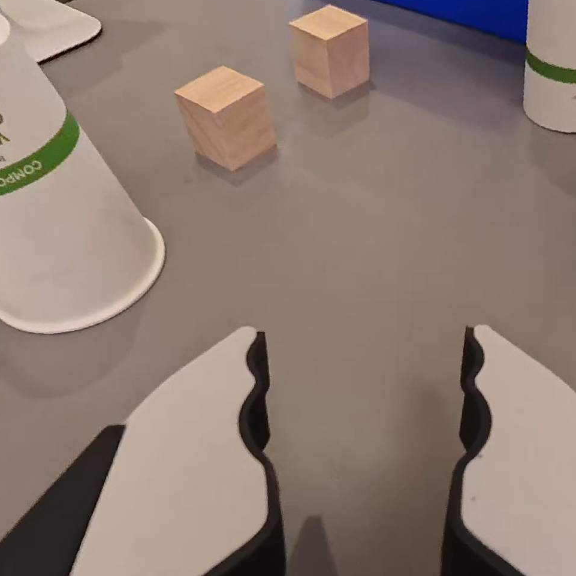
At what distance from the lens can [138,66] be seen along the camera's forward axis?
17.44 inches

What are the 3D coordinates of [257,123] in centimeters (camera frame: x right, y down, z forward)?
(-1.3, -9.8, 32.6)

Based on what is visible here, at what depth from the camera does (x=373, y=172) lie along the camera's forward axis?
30.8cm

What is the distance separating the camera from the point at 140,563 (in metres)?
0.066

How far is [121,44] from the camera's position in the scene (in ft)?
1.557

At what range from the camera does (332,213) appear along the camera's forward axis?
0.288m

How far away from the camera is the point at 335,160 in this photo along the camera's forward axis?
32.1 cm

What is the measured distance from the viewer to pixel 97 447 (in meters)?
0.090

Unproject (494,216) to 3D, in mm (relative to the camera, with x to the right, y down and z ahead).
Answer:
(118, -40, 265)

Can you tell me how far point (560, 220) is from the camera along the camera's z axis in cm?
25.4

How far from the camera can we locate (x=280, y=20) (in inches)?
18.56
